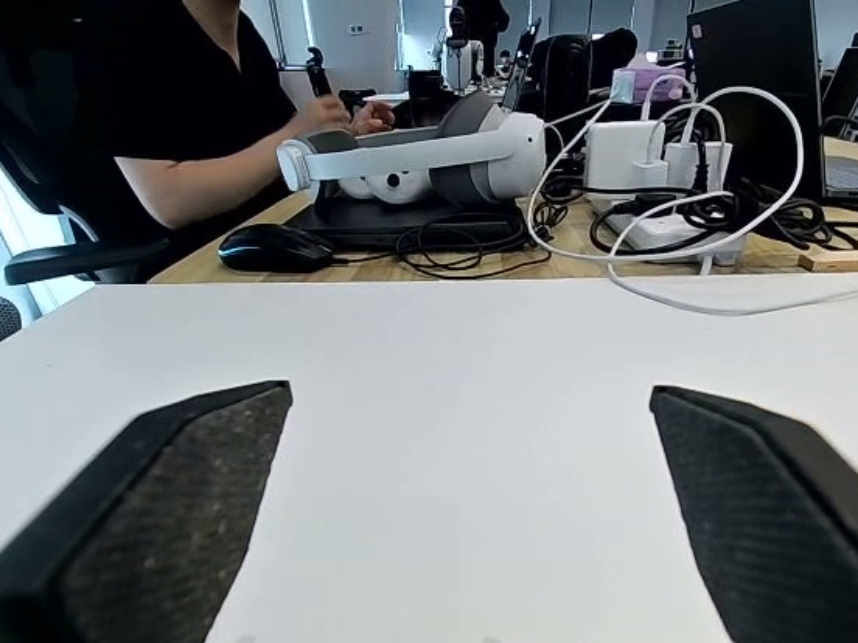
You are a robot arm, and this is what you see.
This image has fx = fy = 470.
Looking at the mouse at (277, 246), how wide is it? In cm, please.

5.0 cm

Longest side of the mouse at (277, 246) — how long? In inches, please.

4.6 in

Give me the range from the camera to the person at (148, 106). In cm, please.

74.2 cm

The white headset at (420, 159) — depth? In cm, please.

50.5 cm

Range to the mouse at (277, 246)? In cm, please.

46.7 cm

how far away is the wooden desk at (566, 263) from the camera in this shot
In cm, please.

46.3 cm

